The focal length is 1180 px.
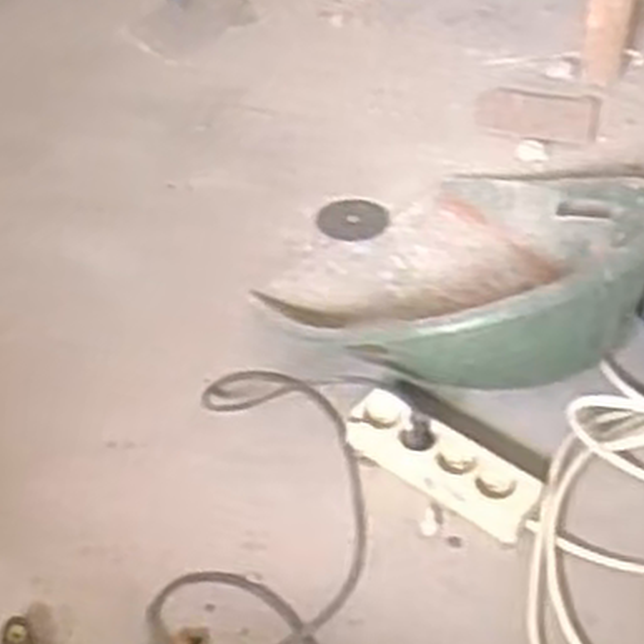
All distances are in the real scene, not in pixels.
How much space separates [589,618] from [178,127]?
88.3 centimetres

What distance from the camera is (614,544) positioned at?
3.597 feet

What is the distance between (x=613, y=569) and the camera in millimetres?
1080

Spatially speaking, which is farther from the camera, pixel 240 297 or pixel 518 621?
pixel 240 297

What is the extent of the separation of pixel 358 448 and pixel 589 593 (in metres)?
0.260

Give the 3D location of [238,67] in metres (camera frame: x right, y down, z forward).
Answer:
(-0.121, -0.372, 1.723)

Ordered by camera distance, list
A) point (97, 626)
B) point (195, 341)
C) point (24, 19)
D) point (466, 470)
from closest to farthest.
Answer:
point (97, 626), point (466, 470), point (195, 341), point (24, 19)

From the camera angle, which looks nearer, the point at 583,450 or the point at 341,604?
the point at 341,604

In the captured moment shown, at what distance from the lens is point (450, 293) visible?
1341mm

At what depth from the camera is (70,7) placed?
1.774 meters

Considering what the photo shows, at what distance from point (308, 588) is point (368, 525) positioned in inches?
3.51

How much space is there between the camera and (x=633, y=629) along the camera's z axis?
3.384 ft

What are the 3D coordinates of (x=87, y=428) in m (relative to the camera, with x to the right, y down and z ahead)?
(-0.229, 0.104, 1.155)

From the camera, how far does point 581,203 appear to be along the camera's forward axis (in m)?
1.402

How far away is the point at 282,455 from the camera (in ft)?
3.789

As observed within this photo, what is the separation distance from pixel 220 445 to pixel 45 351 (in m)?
0.219

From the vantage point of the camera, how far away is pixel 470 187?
1.504 metres

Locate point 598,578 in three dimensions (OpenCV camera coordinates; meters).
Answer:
(0.253, 0.235, 1.074)

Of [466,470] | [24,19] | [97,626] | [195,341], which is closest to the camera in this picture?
[97,626]

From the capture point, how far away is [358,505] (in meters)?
1.126

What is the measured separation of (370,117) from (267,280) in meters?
0.410

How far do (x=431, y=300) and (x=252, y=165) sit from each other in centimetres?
35.1

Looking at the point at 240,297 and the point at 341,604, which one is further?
the point at 240,297
